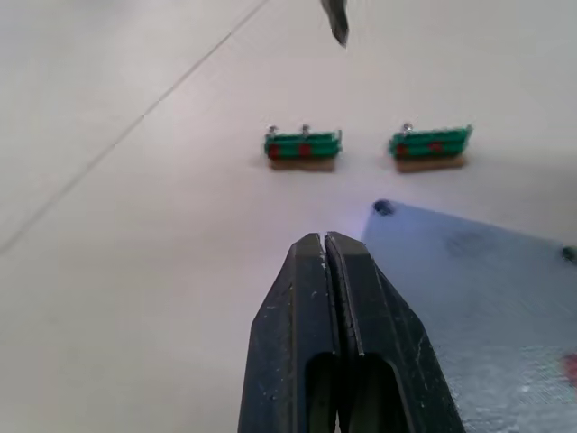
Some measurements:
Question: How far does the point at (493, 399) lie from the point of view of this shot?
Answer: 10.0 centimeters

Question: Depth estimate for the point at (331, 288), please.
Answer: 7.0 centimeters

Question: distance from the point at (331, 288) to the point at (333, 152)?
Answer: 15.7 centimeters

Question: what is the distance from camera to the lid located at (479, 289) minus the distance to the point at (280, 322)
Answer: 5.6 centimeters

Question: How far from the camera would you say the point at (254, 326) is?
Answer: 6.6 centimeters

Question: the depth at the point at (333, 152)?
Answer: 21.6 centimeters

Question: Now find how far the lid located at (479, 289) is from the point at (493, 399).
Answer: 3.5 centimeters

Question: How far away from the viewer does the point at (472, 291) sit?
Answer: 11.9 centimeters

